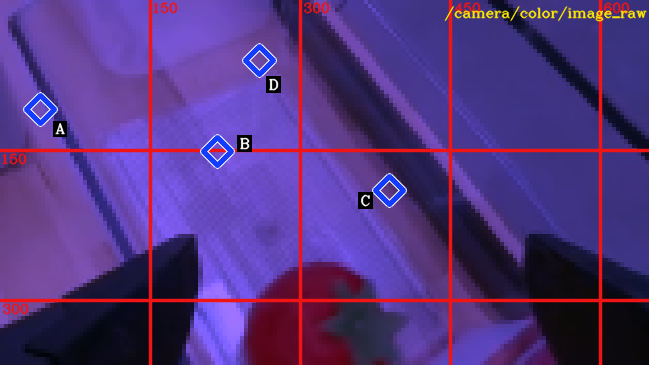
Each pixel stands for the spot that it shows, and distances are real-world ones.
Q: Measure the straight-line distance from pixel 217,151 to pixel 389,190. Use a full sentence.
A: Pixel 389,190 lies at a distance from pixel 217,151 of about 11.1cm.
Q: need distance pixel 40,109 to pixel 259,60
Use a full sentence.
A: The distance of pixel 40,109 from pixel 259,60 is about 14.2cm.
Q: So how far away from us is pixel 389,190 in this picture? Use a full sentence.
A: Along the camera's viewing axis, pixel 389,190 is 32.0cm out.
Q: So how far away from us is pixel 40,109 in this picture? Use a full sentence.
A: In camera coordinates, pixel 40,109 has a depth of 29.6cm.
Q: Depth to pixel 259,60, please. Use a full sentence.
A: The range from the camera to pixel 259,60 is 34.7cm.
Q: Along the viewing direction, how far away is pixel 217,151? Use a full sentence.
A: The distance between the lens and pixel 217,151 is 30.9cm.
